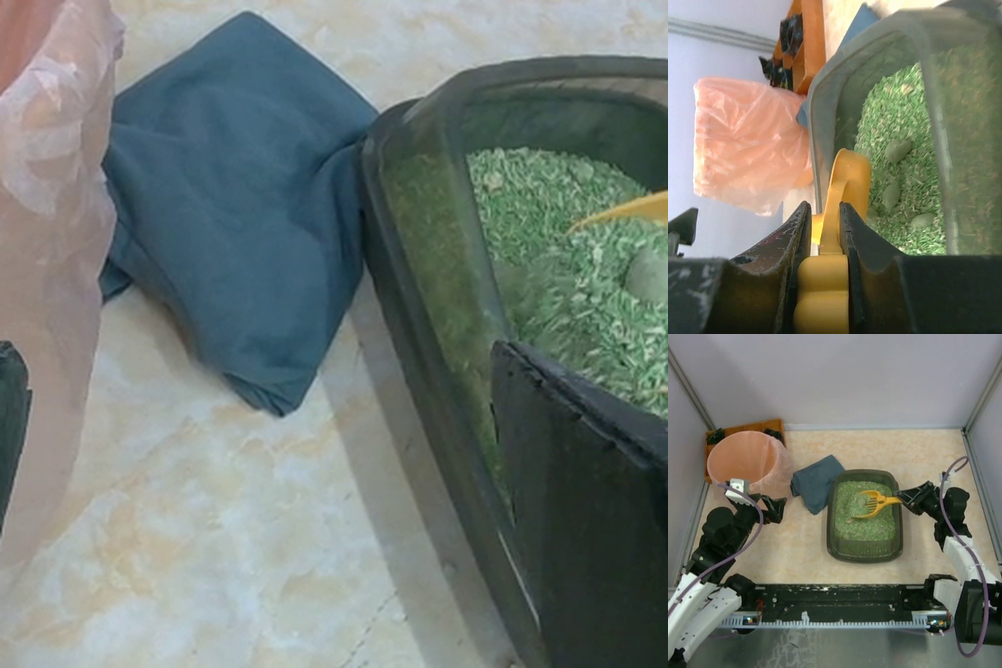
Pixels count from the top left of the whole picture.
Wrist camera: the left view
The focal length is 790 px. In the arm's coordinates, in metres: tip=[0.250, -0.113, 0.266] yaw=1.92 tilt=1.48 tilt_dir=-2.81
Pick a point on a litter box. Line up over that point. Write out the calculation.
Litter box: at (406, 180)
Where the gripper would land: (145, 615)
Offset right in the picture ≈ 0.111 m
Offset up in the picture ≈ 0.201 m
Picture right, in the arm's axes = (cos(yaw), sin(yaw)) = (cos(1.92), sin(1.92)) = (-0.342, 0.940)
Picture up, in the arm's axes = (-sin(yaw), cos(yaw)) = (-0.940, -0.342)
Move = offset right * picture right + offset up * picture up = 0.111 * (-0.342, 0.940) + 0.201 * (-0.940, -0.342) = (-0.227, 0.036) m
Target = tip + move = (0.250, -0.113) + (-0.227, 0.036) = (0.023, -0.077) m
Length of the move = sqrt((-0.227)^2 + 0.036^2) = 0.230 m
Lined up to begin with (within 0.02 m)? 0.230 >= 0.02, so no
